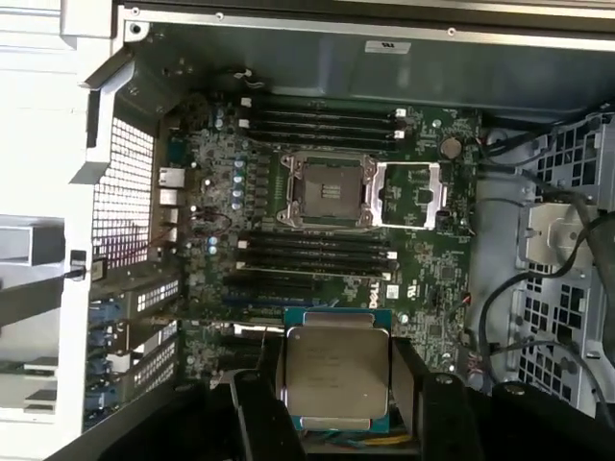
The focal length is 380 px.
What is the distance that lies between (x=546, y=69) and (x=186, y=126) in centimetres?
30.7

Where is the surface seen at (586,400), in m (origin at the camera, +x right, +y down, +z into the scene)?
(0.224, 0.133, 0.302)

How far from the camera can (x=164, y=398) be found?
96 mm

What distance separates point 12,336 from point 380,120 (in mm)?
446

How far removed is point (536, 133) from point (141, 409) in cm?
42.7

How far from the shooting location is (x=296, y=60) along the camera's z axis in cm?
29.1

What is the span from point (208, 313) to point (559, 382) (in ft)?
1.032

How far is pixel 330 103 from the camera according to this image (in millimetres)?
372

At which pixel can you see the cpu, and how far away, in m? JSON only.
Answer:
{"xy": [334, 370], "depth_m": 0.158}

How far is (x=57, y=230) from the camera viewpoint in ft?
1.283

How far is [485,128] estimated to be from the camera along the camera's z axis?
39.0 cm

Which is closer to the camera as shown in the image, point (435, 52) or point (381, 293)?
point (435, 52)

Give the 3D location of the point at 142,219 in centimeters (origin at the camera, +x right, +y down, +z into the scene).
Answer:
(-14.3, -1.4, 32.6)

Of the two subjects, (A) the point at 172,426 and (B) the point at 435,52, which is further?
(B) the point at 435,52

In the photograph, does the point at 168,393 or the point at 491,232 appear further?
the point at 491,232

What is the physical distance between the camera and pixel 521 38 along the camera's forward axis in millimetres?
224

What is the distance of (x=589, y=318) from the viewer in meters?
0.297

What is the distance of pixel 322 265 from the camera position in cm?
37.6
